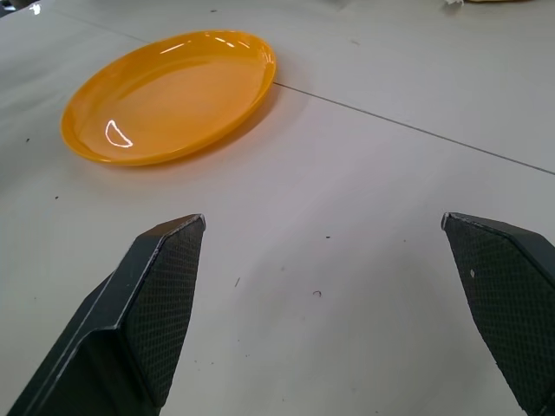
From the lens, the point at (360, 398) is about 0.13 m away.
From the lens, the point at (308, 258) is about 0.19 m away.
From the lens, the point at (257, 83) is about 0.30 m away.
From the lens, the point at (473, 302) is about 0.09 m away.
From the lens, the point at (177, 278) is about 0.08 m away.
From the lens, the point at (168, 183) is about 0.25 m away.
